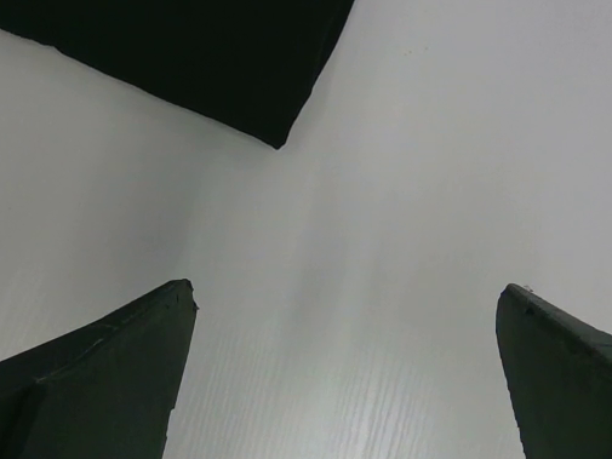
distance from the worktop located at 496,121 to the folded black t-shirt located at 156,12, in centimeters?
24.6 cm
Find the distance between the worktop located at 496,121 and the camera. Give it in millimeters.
383 mm
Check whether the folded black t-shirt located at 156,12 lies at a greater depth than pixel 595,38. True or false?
false
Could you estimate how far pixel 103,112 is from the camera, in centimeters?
31.9 cm
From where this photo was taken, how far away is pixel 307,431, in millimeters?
316 mm
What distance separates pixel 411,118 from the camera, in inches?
14.5 in
